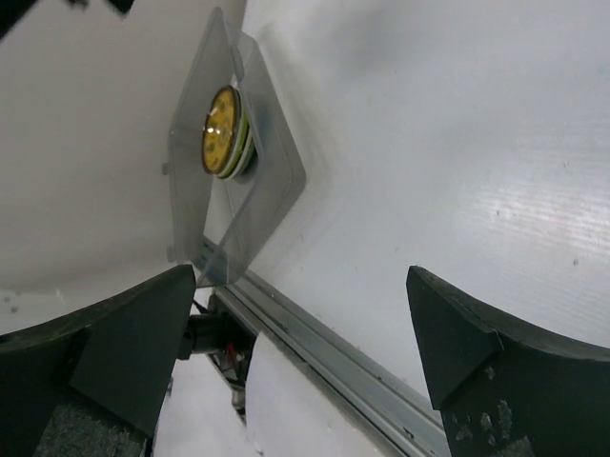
How far away from the viewer does the surface at 363,114 sit? 40.8 centimetres
The surface at 373,440 further away than the surface at 174,283? yes
Depth of the surface at 326,49 from the viewer? 48.8 centimetres
Please determine how far apart the surface at 64,333 and the surface at 373,440 are. 32.8 centimetres
Which lies at the greater depth: the surface at 64,333 or the surface at 269,302? the surface at 269,302
Please tell me the depth of the surface at 454,56 as seen from the camera. 31.6 centimetres
Could you tell me how far apart the surface at 269,302 and the surface at 454,56 really are? 38.6 centimetres
